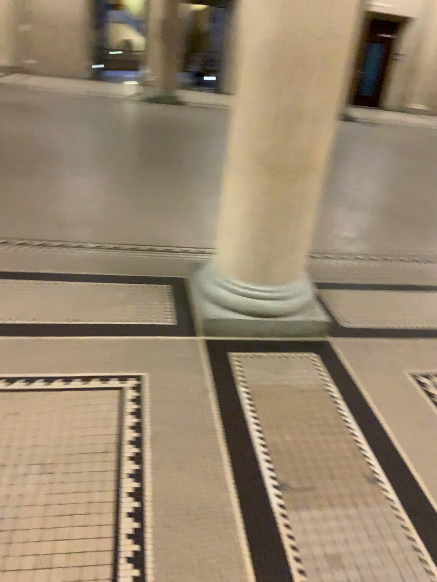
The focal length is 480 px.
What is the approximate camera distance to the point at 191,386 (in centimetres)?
222

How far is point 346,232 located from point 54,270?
8.52ft

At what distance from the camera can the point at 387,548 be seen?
1.58m

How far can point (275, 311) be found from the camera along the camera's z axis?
2619 millimetres

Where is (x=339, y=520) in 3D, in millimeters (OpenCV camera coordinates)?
(415, 807, 1653)

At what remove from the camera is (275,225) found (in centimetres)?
246

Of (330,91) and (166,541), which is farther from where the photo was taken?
(330,91)

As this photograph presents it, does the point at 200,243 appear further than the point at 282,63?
Yes

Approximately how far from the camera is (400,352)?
2.67m

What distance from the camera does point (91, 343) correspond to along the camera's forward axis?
2414 millimetres

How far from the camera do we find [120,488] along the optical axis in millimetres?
1667

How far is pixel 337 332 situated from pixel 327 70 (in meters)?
1.40

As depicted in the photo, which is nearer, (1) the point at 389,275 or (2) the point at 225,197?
(2) the point at 225,197

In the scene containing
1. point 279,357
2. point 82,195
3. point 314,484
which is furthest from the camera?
point 82,195

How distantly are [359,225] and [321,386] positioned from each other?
8.76 feet

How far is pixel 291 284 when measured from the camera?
2635 millimetres

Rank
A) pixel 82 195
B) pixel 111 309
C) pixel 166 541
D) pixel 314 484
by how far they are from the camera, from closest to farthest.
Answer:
pixel 166 541 < pixel 314 484 < pixel 111 309 < pixel 82 195

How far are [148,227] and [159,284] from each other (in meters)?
0.99

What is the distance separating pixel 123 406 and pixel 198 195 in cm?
308

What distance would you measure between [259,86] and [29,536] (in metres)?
1.99

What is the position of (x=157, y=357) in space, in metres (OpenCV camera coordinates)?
(-0.30, 0.36, 2.38)

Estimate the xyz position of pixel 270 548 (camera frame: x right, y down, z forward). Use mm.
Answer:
(168, 832, 1528)

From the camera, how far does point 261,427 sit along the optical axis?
2.02 m
